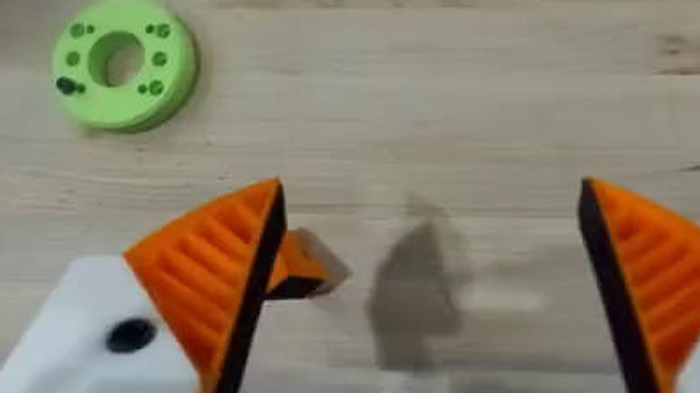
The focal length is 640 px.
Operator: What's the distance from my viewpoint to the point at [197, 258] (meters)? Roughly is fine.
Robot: 0.19 meters.
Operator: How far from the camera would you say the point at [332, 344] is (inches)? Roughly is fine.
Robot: 15 inches.
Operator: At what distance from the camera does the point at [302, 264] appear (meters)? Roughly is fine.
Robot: 0.33 meters.
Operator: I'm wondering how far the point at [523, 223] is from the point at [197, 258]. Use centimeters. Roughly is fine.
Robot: 24 centimeters.
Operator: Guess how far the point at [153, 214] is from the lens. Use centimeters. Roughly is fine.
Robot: 42 centimeters.
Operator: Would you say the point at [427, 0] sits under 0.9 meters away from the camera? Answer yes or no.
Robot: Yes.
